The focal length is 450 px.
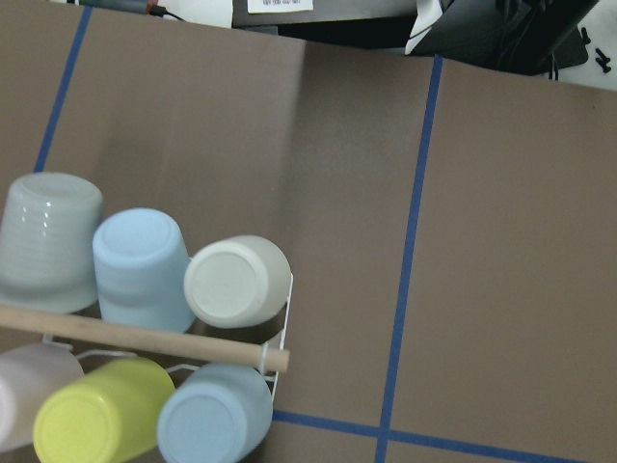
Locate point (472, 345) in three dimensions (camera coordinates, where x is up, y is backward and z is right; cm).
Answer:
(-11.4, -44.0, 16.1)

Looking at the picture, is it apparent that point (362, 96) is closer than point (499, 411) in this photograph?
No

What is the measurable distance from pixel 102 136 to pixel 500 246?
0.43 metres

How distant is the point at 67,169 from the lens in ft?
1.54

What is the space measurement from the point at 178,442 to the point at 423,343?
0.26 m

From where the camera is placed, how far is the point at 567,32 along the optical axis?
517 millimetres

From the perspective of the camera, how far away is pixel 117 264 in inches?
11.76

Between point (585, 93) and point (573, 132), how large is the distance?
49 mm

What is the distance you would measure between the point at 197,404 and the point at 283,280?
0.11 meters

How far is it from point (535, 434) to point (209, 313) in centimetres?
34.0

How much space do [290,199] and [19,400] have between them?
0.926ft

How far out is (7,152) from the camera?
18.56 inches

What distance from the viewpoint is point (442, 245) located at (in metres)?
0.46

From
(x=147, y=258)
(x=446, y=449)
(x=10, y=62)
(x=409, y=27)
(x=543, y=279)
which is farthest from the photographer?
(x=409, y=27)

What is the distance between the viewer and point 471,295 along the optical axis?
448mm

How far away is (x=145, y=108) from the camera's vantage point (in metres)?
0.48

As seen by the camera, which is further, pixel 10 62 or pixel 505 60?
pixel 505 60

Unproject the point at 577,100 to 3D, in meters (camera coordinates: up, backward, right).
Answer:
(0.140, -0.482, 0.291)

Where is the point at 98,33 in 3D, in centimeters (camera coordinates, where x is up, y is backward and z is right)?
(21.9, -49.5, -23.5)

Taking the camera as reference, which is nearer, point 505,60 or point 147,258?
point 147,258

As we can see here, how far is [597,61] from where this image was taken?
598mm

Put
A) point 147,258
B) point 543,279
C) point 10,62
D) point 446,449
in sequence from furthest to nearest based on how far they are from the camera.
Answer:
point 10,62
point 543,279
point 446,449
point 147,258

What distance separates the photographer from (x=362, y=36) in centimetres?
57.1
